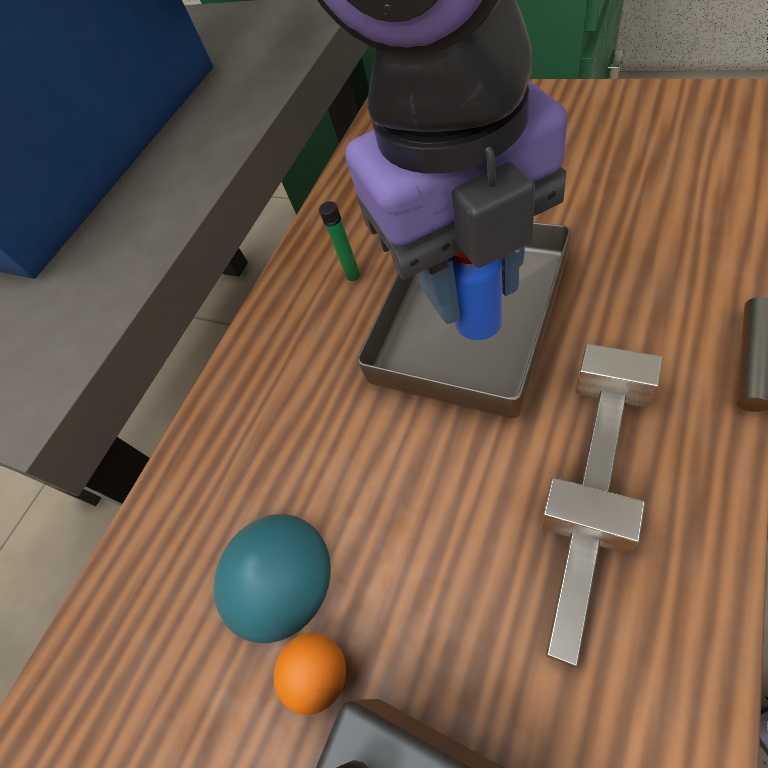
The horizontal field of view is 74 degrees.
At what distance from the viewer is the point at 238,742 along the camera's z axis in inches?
17.23

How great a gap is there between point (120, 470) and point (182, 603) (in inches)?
9.80

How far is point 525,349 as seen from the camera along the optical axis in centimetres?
57.2

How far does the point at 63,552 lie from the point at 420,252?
1.533 m

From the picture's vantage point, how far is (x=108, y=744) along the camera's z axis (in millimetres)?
458

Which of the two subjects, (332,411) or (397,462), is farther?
(332,411)

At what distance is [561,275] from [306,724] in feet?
1.728

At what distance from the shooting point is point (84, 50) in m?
0.696

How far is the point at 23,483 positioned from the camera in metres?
1.538

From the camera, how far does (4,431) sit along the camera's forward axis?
22.36 inches

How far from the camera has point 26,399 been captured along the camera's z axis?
586mm

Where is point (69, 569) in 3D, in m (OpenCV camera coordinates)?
(-0.834, 0.492, 1.360)

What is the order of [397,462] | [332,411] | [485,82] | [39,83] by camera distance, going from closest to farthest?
[485,82] → [397,462] → [332,411] → [39,83]

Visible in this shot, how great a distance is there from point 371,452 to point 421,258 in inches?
12.76

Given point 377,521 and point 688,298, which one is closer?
point 377,521

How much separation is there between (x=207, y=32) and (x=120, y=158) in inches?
15.72

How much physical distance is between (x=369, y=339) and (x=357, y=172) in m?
0.337

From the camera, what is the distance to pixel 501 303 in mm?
322

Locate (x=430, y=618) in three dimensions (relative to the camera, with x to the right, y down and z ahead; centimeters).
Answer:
(4.1, 20.8, 45.5)

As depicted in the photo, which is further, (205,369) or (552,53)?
(552,53)

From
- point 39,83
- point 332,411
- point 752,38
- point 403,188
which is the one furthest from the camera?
point 752,38

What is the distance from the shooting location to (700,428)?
490mm

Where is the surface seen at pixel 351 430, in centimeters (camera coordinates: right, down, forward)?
(-3.6, 5.2, 56.9)
